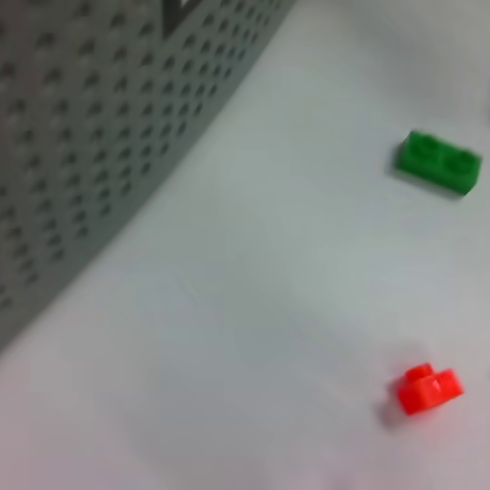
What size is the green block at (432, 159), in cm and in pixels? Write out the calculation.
Actual size ≈ 3.2 cm
Opposite edges: (403, 147), (477, 177)
Size in the image = √((477 − 403)² + (177 − 147)²) = 80 px
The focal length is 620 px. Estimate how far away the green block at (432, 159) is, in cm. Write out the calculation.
Distance from the camera = focal length × actual size / size in the image = 620 × 3.2 / 80 = 24.8 cm
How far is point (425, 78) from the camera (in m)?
0.288
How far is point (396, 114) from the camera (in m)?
0.276
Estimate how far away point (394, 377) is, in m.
0.223
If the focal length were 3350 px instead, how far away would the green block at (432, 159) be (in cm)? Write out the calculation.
Distance from the camera = focal length × actual size / size in the image = 3350 × 3.2 / 80 = 134.0 cm
